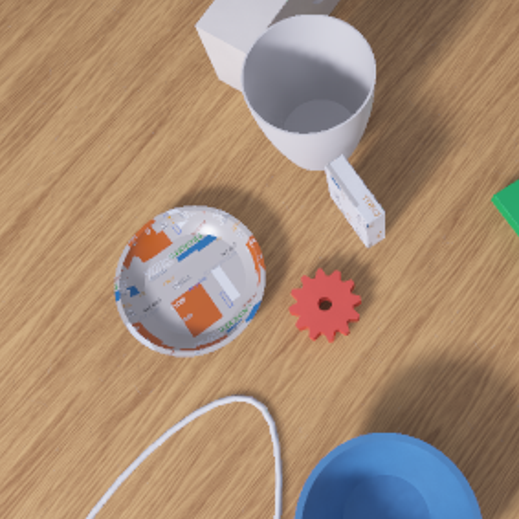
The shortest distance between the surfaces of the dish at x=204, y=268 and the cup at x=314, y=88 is 2.4 inches.
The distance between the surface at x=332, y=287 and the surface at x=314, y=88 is 6.6 inches.
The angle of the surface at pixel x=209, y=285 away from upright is 90°.
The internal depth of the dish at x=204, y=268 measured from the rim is 0.6 inches.
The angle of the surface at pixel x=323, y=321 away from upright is 88°.
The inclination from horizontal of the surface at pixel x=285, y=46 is 85°.
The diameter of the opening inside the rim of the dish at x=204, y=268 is 4.3 inches.
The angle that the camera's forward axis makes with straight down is 17°.
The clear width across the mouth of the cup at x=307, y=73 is 3.6 inches.
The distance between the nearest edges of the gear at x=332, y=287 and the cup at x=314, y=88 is 3.2 inches.
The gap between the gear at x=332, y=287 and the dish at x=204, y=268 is 0.8 inches.
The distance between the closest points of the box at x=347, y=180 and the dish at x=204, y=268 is 2.7 inches.
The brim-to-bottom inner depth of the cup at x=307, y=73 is 3.9 inches.
